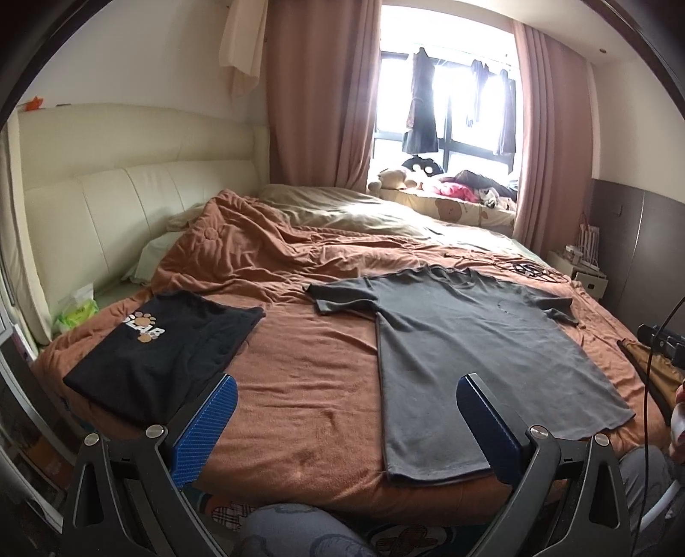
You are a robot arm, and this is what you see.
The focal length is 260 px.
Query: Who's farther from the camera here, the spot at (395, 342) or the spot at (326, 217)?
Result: spot at (326, 217)
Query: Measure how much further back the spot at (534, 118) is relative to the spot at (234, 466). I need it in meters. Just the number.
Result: 0.897
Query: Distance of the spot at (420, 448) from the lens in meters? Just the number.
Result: 0.274
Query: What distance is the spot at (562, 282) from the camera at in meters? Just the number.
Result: 0.816
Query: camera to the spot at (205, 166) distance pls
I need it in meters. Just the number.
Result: 1.085
